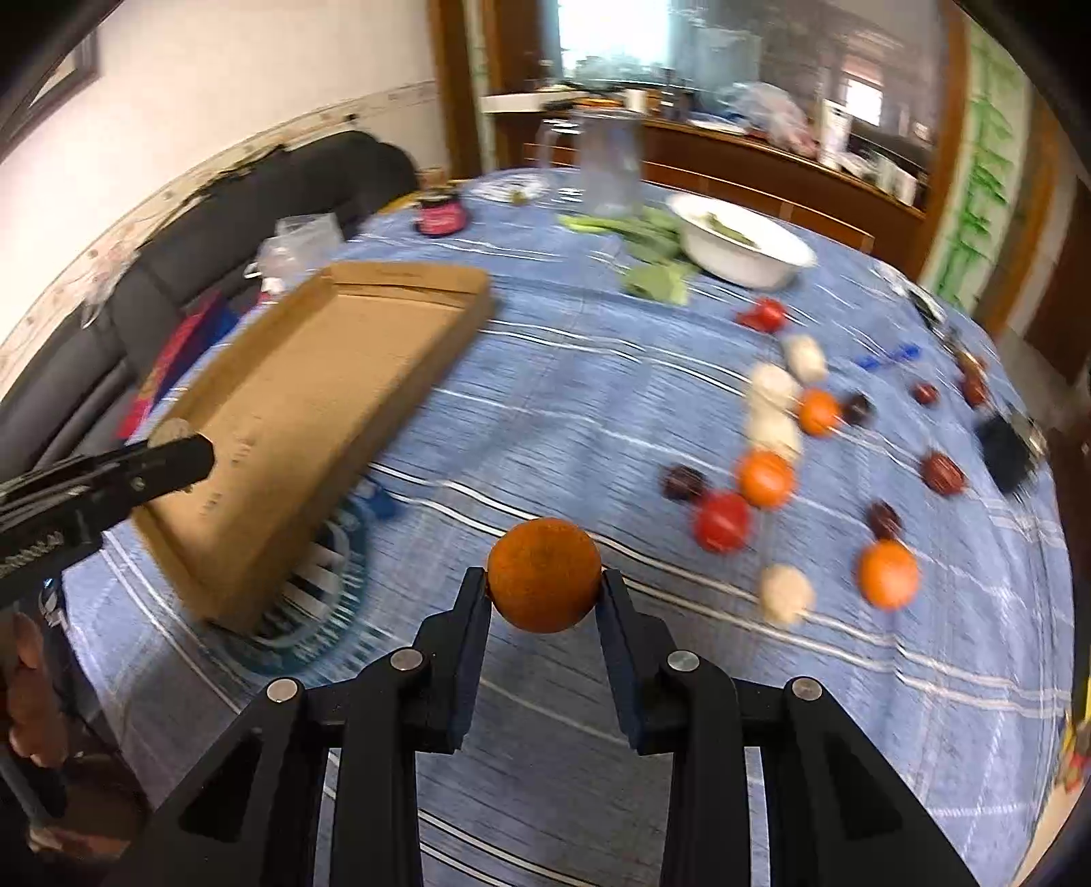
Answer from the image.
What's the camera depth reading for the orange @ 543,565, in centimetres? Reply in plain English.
About 11.1 centimetres.

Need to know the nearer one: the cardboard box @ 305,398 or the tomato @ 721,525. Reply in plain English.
The tomato is closer to the camera.

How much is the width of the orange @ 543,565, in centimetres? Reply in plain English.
The orange @ 543,565: about 3.2 centimetres.

